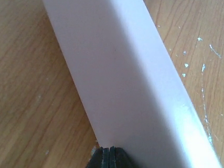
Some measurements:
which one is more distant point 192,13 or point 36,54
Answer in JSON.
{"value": "point 192,13"}
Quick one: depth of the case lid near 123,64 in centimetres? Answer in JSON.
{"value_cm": 7.3}
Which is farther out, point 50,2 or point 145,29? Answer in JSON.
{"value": "point 50,2"}
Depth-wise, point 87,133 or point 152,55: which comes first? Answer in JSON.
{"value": "point 152,55"}
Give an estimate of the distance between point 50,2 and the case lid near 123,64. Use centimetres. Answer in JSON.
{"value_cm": 7.0}
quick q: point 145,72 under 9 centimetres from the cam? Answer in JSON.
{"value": true}
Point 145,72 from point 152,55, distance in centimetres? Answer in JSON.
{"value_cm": 0.7}
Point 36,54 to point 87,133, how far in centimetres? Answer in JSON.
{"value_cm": 6.2}
